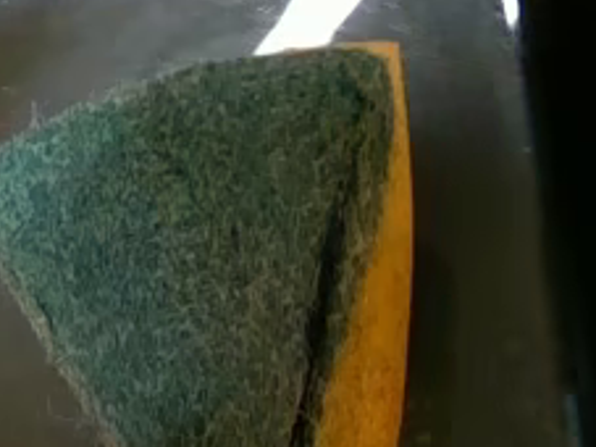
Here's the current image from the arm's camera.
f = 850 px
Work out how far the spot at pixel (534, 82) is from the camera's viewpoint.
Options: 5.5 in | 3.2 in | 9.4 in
5.5 in
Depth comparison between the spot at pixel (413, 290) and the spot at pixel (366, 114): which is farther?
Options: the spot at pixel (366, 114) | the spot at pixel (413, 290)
the spot at pixel (413, 290)
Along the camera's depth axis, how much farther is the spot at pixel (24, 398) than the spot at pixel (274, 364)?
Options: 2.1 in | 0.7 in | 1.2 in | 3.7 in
2.1 in
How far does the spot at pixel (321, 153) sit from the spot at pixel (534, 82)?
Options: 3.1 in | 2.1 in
2.1 in
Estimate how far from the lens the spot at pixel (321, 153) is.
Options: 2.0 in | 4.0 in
4.0 in
